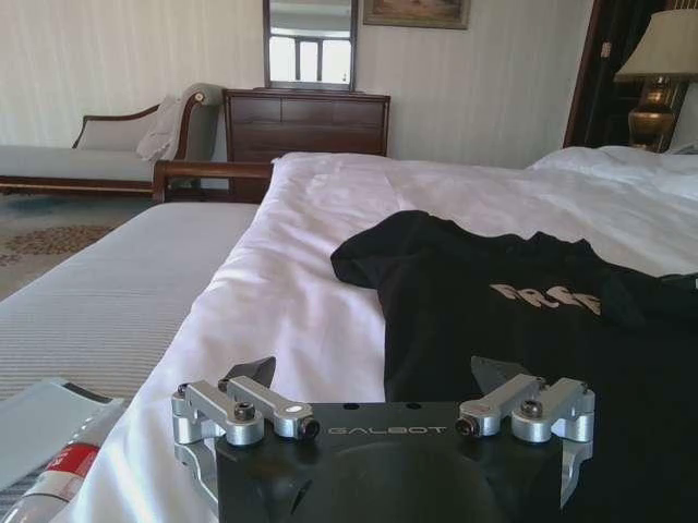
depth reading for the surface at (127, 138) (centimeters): 326
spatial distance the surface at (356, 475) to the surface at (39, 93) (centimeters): 425
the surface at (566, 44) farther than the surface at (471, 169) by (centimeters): 185
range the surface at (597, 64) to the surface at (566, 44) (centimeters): 29
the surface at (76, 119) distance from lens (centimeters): 338
